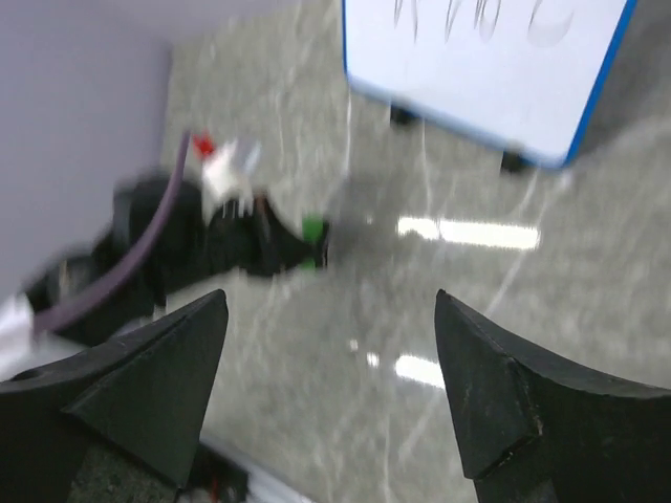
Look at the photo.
which nearer the point at (318, 50) vs the point at (570, 217): the point at (570, 217)
which nearer the point at (493, 22) vs the point at (95, 144): the point at (493, 22)
which nearer the point at (596, 213) vs the point at (83, 287): the point at (83, 287)
the point at (60, 25) depth estimate: 70 cm
distance between the point at (318, 50) and the point at (493, 22): 30 cm
